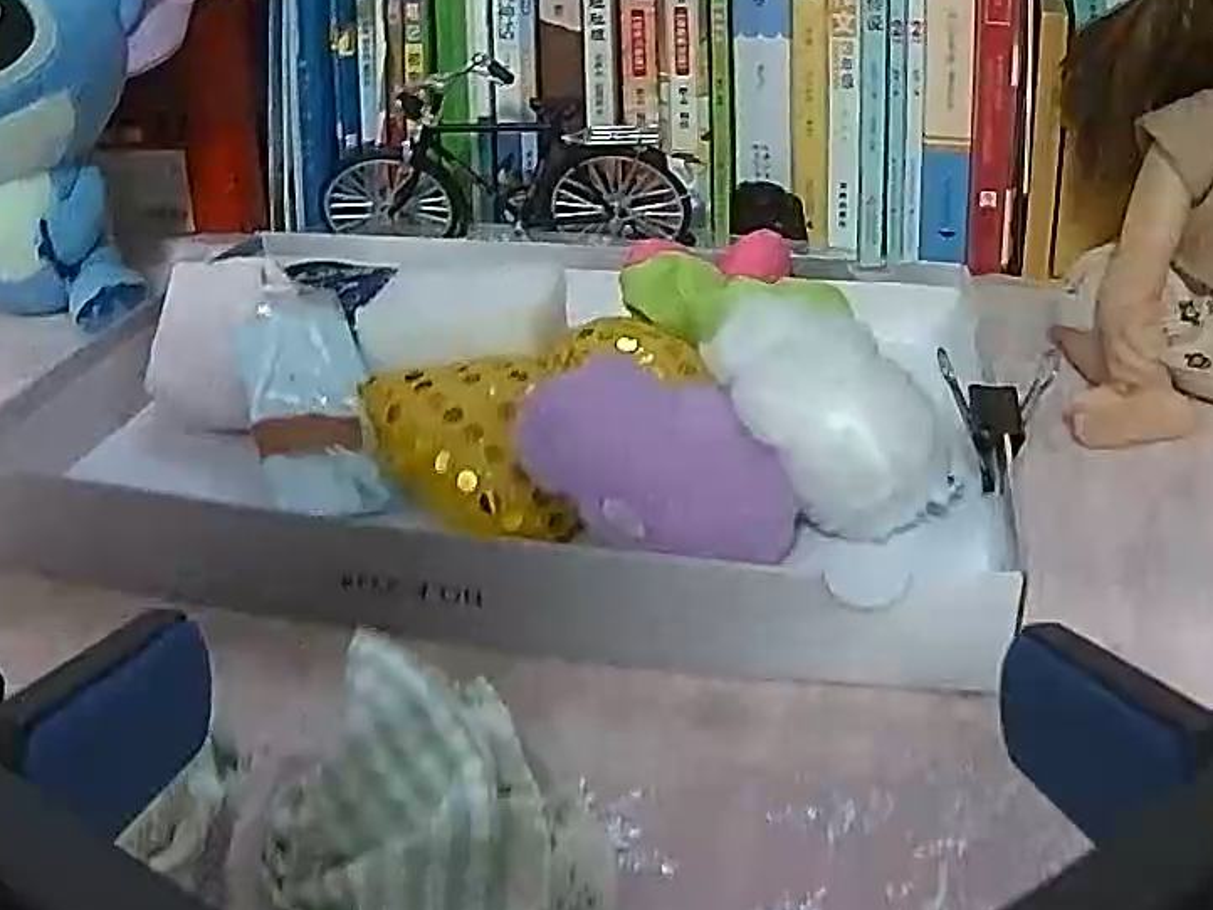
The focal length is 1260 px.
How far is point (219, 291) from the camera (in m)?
0.421
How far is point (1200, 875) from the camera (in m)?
0.071
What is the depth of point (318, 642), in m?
0.311
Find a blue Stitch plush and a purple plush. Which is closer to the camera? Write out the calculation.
Blue Stitch plush: pixel (0, 111), depth ≈ 47.3 cm
Purple plush: pixel (659, 455), depth ≈ 31.5 cm
Comparison: 31.5 < 47.3
Answer: purple plush
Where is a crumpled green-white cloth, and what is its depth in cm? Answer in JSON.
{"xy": [412, 808], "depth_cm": 19.3}
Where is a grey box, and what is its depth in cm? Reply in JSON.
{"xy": [462, 590], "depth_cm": 30.2}
